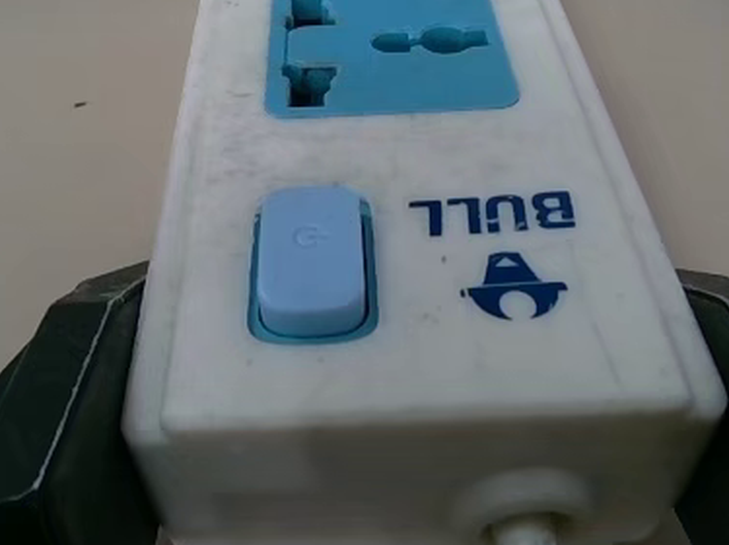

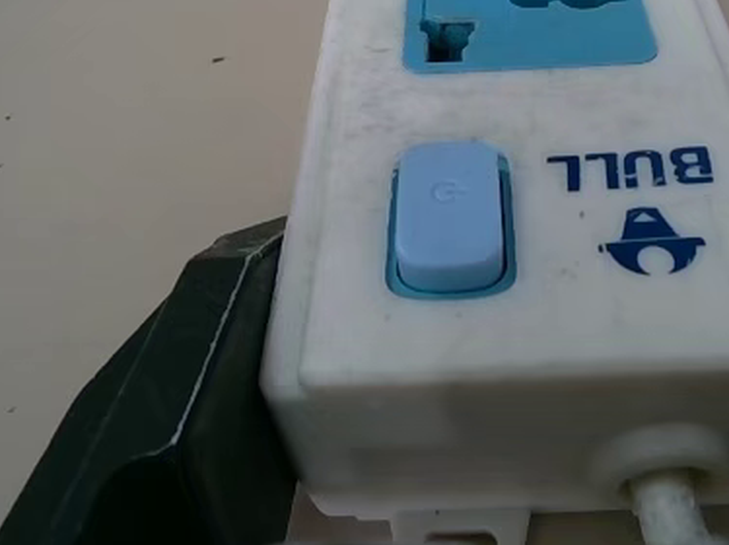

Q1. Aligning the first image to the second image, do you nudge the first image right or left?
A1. Right.

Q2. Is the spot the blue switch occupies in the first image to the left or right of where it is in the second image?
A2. Left.

